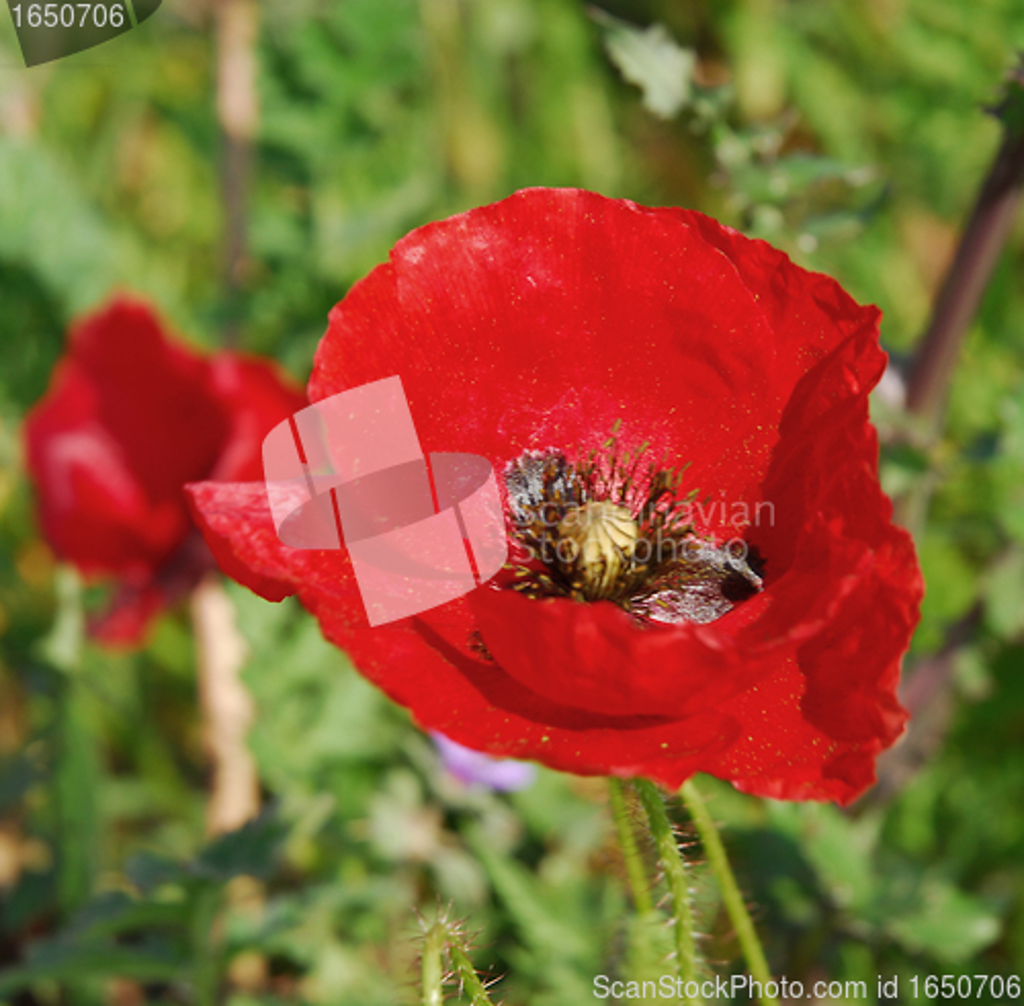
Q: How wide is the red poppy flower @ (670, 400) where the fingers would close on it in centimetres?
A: 6.6 centimeters.
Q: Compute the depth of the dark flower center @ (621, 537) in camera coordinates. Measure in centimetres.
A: 16.8 centimeters.
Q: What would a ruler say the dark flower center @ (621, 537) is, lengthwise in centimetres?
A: 2.7 centimeters.
